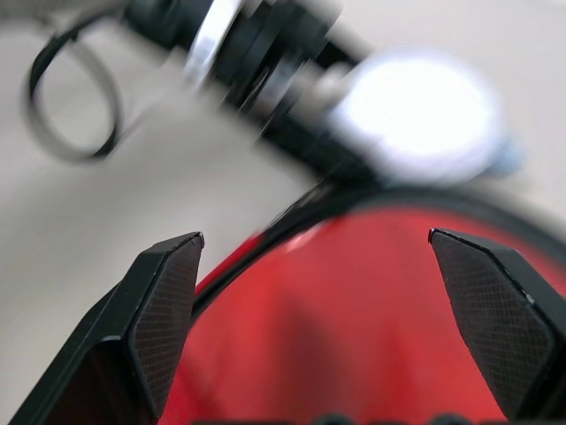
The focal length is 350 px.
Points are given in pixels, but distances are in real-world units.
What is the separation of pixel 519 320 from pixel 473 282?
0.017 m

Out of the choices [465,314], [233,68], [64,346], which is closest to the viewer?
[64,346]

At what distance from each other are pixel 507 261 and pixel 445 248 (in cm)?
2.3

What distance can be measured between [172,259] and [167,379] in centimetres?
2.6

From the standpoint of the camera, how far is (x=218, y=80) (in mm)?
168

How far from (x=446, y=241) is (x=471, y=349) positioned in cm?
2.9

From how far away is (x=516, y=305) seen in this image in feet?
0.221

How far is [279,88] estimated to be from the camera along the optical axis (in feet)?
0.552

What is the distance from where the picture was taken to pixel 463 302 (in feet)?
0.286

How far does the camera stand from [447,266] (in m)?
0.096

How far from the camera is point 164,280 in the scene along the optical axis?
72mm

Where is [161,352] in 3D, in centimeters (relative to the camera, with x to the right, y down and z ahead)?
(-2.5, 3.0, 7.3)

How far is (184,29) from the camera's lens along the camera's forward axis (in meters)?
0.155

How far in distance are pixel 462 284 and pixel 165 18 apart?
156 mm

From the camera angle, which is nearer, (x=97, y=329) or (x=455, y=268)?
(x=97, y=329)

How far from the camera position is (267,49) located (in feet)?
0.516

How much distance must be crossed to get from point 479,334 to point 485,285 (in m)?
0.012

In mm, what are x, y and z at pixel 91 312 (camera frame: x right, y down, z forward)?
(-33, 18, 61)

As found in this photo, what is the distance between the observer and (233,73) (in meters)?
0.163

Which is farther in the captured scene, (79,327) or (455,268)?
(455,268)

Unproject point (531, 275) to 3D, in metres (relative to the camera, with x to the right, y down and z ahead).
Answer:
(0.052, 0.013, 0.071)

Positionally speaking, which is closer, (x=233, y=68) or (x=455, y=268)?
(x=455, y=268)

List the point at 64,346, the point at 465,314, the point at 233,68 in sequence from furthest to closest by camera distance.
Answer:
the point at 233,68 → the point at 465,314 → the point at 64,346
